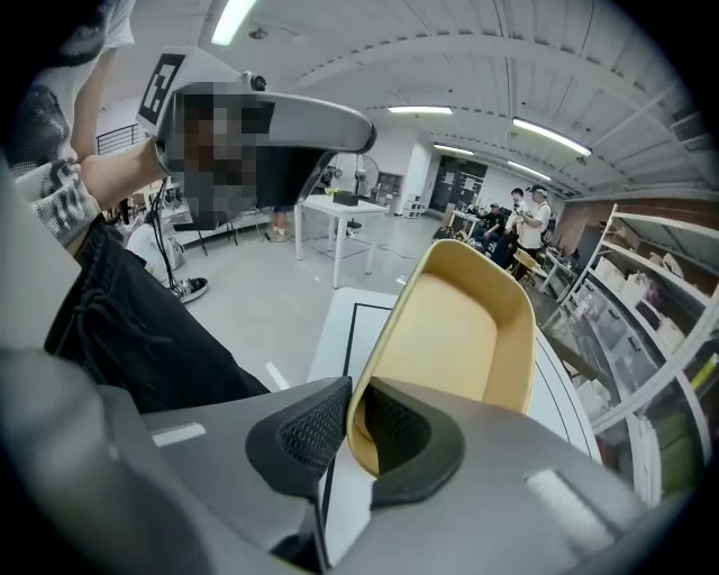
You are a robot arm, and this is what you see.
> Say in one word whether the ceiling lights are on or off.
On
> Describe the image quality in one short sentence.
The image is brightly lit with strong fisheye distortion, dark corners and a pixelated patch at the upper left.
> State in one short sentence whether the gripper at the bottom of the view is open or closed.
The gripper is closed on the rim of a yellow container.
> What's the camera depth reading for the white table near (333,338)?
1.0 feet
